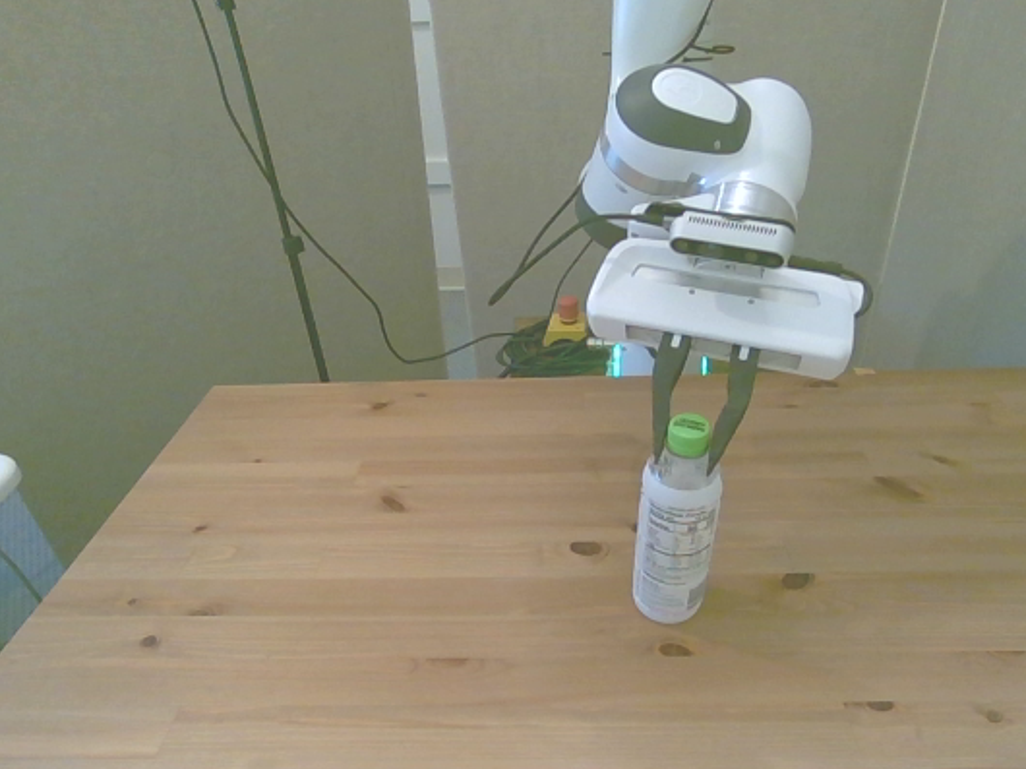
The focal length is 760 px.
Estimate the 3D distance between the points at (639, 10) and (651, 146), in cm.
21.1
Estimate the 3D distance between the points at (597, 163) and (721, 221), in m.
0.135
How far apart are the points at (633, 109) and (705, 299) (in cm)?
15.9
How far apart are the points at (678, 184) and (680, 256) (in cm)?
7.4
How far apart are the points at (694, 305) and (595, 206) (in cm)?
16.2
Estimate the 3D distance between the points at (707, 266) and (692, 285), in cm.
1.9
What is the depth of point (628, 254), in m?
0.602
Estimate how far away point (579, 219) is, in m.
0.711
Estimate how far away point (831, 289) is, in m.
0.566
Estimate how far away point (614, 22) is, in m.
0.733
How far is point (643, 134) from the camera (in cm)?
58.9
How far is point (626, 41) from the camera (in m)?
0.732
